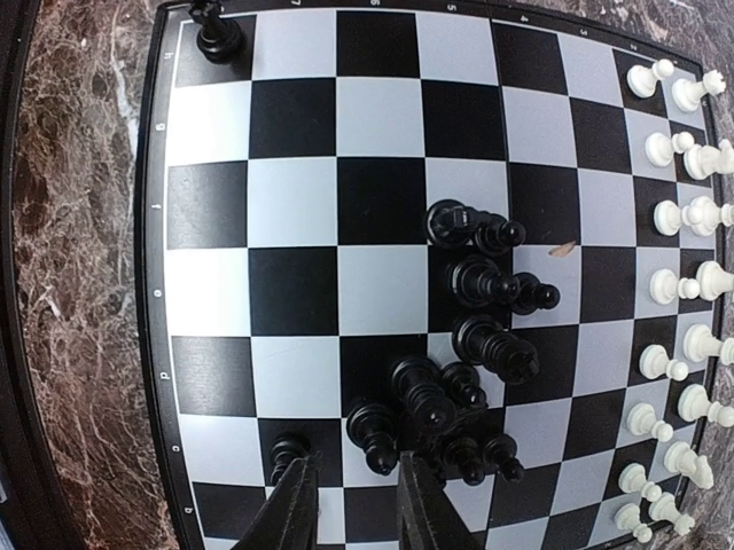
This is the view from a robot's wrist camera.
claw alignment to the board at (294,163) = 2 cm to the left / 7 cm up.
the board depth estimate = 13 cm.
